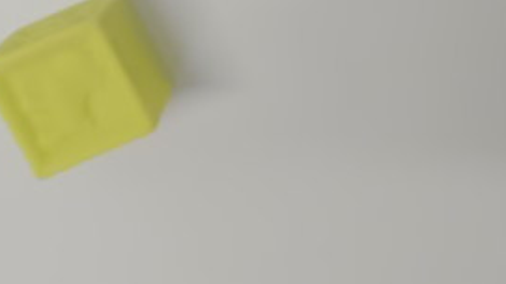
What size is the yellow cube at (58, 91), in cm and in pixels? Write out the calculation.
Physical span ≈ 7.0 cm
Endpoints: (4, 115), (155, 50)
Apparent span = √((155 − 4)² + (115 − 50)²) = 164 px
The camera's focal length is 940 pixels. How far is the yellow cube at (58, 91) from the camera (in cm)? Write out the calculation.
Distance = focal length × physical span / apparent span = 940 × 7.0 / 164 = 40.1 cm
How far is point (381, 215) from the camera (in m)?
0.456
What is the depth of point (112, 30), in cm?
39.1
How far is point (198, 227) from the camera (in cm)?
45.5
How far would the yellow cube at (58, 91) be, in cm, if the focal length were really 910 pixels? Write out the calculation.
Distance = focal length × physical span / apparent span = 910 × 7.0 / 164 = 38.8 cm
